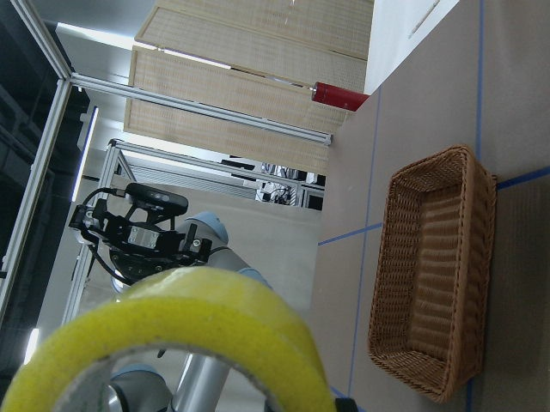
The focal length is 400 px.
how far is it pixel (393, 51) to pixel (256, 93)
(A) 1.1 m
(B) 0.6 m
(B) 0.6 m
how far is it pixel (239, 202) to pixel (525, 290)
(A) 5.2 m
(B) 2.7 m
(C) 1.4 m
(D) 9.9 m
(C) 1.4 m
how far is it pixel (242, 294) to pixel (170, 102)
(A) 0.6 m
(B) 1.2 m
(B) 1.2 m
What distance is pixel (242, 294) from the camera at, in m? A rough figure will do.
0.1 m
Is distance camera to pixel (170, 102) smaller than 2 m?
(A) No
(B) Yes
(B) Yes
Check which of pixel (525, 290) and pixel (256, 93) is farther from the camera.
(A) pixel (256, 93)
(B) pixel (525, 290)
(A) pixel (256, 93)
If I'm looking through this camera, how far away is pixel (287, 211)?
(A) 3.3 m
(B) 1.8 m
(B) 1.8 m
